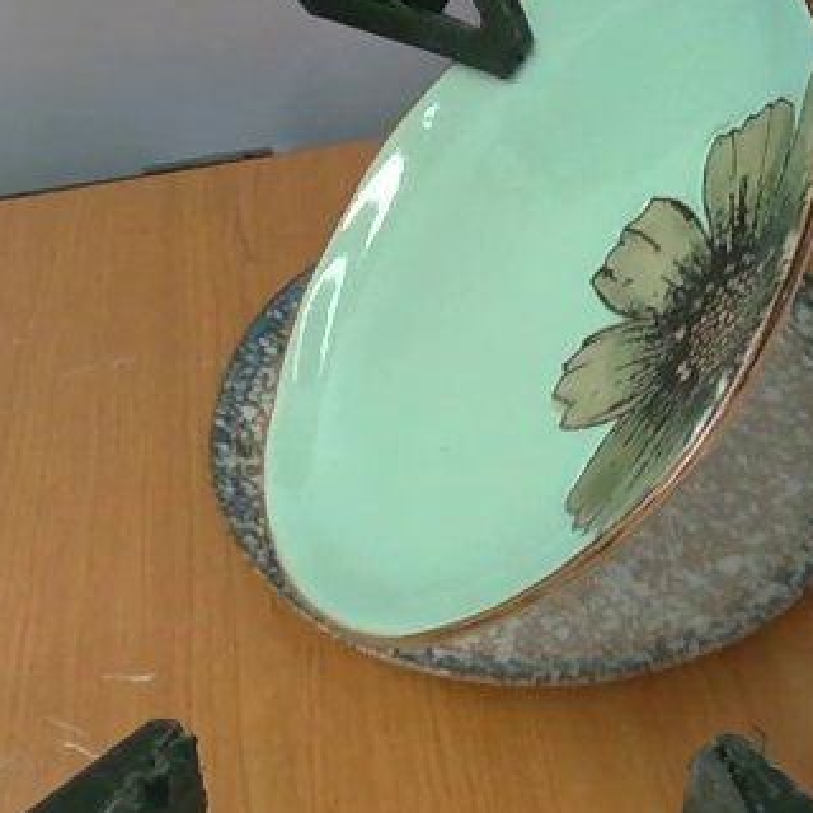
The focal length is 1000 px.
Q1. Swinging the camera left or right: which one points it more away from the speckled plate located at (776,499)?
A) right B) left
A1. B)

Q2. Which way does the speckled plate located at (776,499) travel if it's shoved inward, toward the photo's middle, right or left?
A) right B) left
A2. B)

